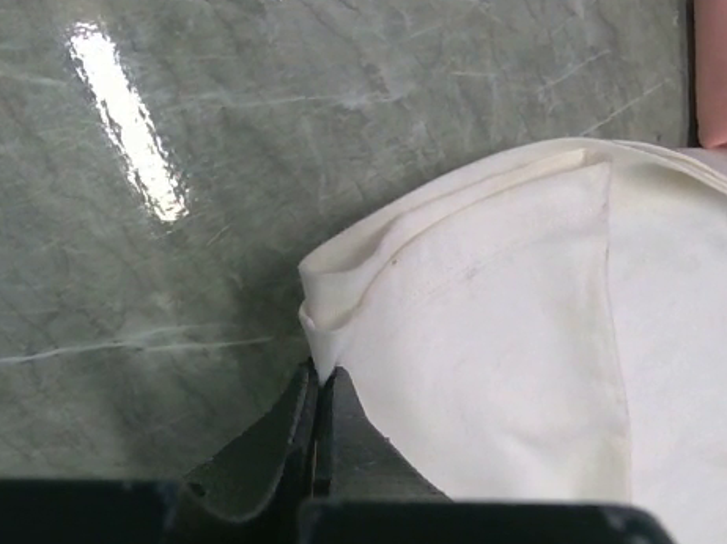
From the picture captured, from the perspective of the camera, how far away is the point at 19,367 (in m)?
0.154

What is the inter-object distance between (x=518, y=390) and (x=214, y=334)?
99mm

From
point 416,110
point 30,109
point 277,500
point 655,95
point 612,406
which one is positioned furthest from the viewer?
point 655,95

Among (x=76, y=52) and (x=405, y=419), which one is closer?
(x=76, y=52)

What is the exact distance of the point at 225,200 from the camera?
175 mm

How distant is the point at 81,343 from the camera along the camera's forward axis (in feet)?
0.526

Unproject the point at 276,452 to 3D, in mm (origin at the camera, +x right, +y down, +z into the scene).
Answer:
(-13, 27, 90)

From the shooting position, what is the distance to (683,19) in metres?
0.253

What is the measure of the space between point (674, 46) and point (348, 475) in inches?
9.55

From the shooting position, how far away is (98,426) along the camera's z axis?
0.164 m

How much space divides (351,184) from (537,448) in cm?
10.8

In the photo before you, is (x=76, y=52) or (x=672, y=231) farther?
(x=672, y=231)

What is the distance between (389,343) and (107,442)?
0.272 ft

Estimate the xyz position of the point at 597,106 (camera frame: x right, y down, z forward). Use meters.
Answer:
(0.088, -0.062, 0.236)

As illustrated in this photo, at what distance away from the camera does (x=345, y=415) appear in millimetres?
108

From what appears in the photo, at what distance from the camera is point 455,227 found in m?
0.186

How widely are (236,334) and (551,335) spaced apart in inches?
4.11

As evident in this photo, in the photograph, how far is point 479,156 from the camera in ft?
0.700

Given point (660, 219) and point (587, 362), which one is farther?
point (660, 219)

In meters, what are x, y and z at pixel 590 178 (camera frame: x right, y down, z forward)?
(0.077, -0.031, 0.211)

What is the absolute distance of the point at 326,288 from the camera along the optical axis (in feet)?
0.526

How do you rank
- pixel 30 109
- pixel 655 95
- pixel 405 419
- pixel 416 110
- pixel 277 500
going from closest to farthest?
1. pixel 277 500
2. pixel 30 109
3. pixel 405 419
4. pixel 416 110
5. pixel 655 95

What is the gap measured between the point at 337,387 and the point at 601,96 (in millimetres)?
171
